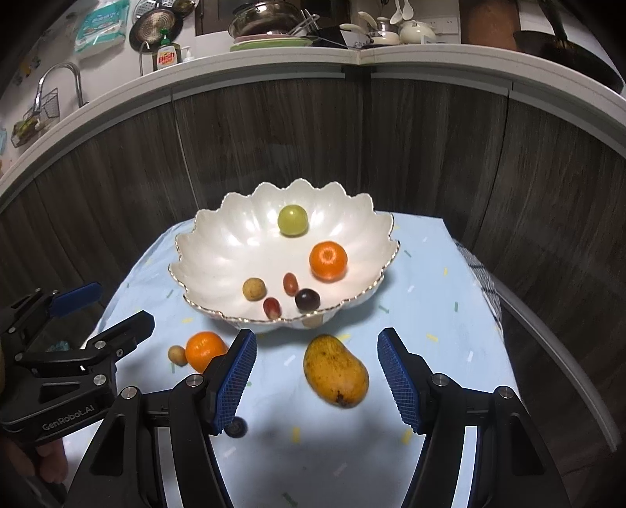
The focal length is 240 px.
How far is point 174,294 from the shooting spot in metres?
0.30

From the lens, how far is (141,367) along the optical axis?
210 mm

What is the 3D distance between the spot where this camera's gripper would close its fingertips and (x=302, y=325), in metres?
0.08

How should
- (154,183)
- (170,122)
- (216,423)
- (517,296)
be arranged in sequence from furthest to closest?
(154,183) → (170,122) → (517,296) → (216,423)

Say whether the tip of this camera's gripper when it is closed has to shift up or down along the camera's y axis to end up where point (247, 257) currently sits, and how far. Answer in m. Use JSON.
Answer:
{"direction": "up", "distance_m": 0.053}

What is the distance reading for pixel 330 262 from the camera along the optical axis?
0.28 meters

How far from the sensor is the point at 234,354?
0.302 feet

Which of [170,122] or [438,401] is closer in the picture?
[438,401]

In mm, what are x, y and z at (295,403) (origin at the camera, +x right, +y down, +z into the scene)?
(-19, 122, 194)

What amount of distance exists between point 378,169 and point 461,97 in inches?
11.99

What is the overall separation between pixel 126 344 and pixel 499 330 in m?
0.35

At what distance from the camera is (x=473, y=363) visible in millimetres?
199

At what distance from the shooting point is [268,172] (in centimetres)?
52.3

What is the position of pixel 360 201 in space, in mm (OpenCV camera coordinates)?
(64, -100, 340)

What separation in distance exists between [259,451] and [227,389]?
0.14 m

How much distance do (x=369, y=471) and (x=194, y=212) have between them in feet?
1.85

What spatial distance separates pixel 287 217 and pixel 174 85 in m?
0.36

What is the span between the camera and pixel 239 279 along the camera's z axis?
12.13 inches

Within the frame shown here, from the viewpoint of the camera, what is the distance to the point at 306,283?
0.30 meters

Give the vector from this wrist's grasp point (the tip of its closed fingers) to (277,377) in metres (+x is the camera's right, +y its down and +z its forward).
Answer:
(-0.039, 0.068, 0.085)

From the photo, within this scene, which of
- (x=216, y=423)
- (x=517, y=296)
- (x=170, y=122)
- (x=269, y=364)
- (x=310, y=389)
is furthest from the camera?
(x=170, y=122)

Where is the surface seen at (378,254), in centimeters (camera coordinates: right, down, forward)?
(7.4, -1.8, 28.1)

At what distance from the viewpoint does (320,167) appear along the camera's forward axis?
0.57 metres

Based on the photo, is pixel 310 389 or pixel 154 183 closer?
pixel 310 389

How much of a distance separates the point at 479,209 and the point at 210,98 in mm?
549

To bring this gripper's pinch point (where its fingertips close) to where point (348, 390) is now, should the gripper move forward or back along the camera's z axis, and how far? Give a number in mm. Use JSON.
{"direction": "forward", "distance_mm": 43}

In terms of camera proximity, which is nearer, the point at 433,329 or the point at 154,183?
the point at 433,329
